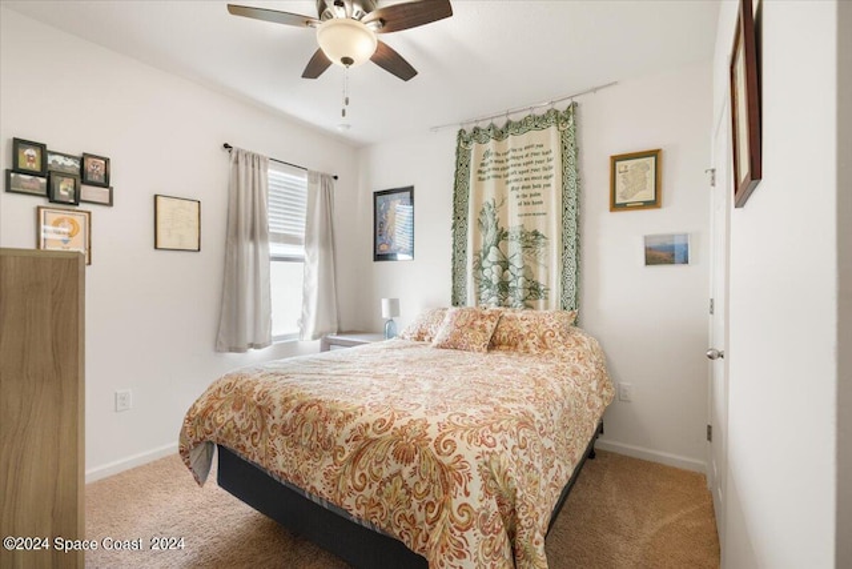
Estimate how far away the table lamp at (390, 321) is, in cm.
354.5
